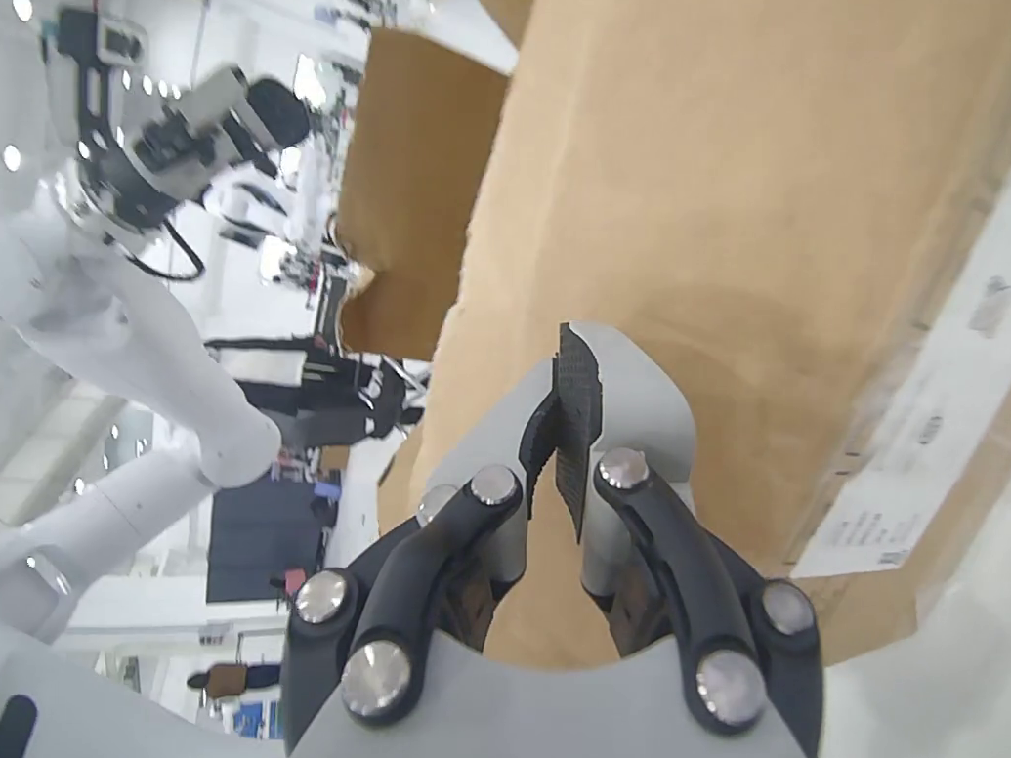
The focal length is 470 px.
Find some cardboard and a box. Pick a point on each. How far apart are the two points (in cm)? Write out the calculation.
Cardboard: at (428, 108), depth: about 31.7 cm
Box: at (858, 194), depth: about 11.0 cm
Difference in the image plane: about 21.3 cm
Depth difference = 31.7 - 11.0 = 20.7 cm
Total distance = sqrt(difference in the image plane^2 + depth difference^2) = sqrt(21.3^2 + 20.7^2) = 29.7 cm
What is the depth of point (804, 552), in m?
0.14
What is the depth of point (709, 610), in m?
0.06
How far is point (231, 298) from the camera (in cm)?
519.4
